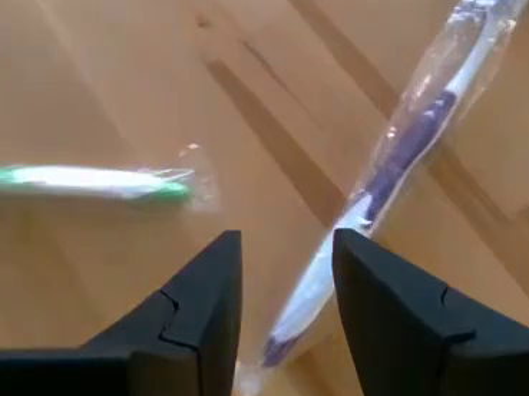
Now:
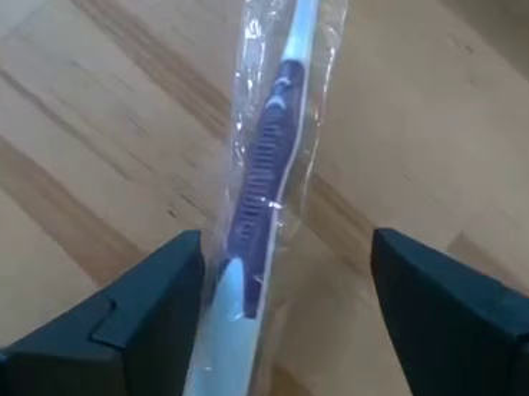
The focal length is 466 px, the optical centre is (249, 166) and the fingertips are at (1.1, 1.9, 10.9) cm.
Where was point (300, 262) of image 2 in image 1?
[427, 202]
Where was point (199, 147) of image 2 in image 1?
[369, 116]
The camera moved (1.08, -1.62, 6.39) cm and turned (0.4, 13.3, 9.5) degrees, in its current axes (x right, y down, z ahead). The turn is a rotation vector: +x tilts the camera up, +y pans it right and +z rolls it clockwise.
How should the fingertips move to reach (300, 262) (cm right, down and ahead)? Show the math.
Match in image 1: (427, 202)
Lens distortion: small
Without the rotation = (427, 202) rotated by (-0.4, -13.3, -9.5) degrees = (315, 184)
Shift in y = 184 - 262 = -78 px
Pixels from centre = 184 - 166 = 18 px
Depth = (focal length · move down - pixels from centre · move ahead) / shift = (466 · (-1.62) - 18 · 6.39) / (-78) = (-754.92 - 115.02) / (-78) = -869.94 / (-78) = 11.2 cm
Right of the camera = (x - centre x) · depth / focal length = (300 - 249) · 11.2 / 466 = 1.2 cm
Down from the camera = (y - centre y) · depth / focal length = (262 - 166) · 11.2 / 466 = 2.3 cm
Offset = (right, down, depth) - fingertips = (1.2, 2.3, 11.2) - (1.1, 1.9, 10.9) = (0.1, 0.4, 0.3) cm
Is that point where the fingertips would close? yes
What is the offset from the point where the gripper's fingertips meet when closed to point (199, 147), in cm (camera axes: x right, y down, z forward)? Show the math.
Match in image 1: (369, 116)
Lens distortion: small
Without the rotation = (369, 116) rotated by (-0.4, -13.3, -9.5) degrees = (249, 111)
Shift in x = 249 - 199 = 50 px
Pixels from centre = 249 - 249 = 0 px
Depth = (focal length · move right - pixels from centre · move ahead) / shift = (466 · 1.08 - 0 · 6.39) / 50 = (503.28 - 0) / 50 = 503.28 / 50 = 10.1 cm
Right of the camera = (x - centre x) · depth / focal length = (199 - 249) · 10.1 / 466 = -1.1 cm
Down from the camera = (y - centre y) · depth / focal length = (147 - 166) · 10.1 / 466 = -0.4 cm
Offset = (right, down, depth) - fingertips = (-1.1, -0.4, 10.1) - (1.1, 1.9, 10.9) = (-2.2, -2.3, -0.8) cm
Is that point where the fingertips would close? no
